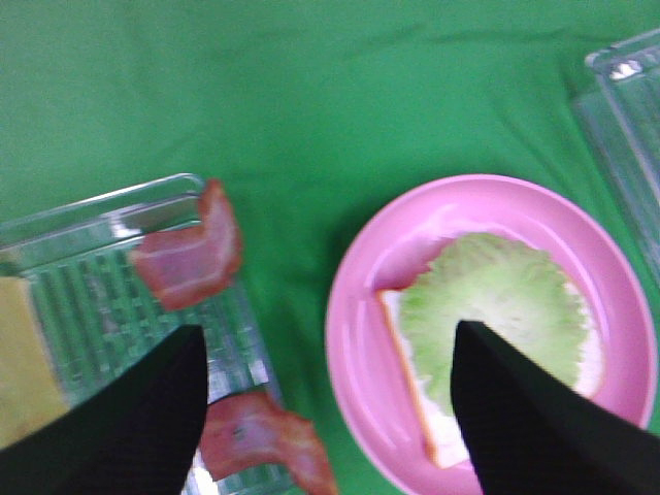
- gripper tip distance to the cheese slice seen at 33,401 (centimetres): 22.7
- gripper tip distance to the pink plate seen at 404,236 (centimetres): 21.9
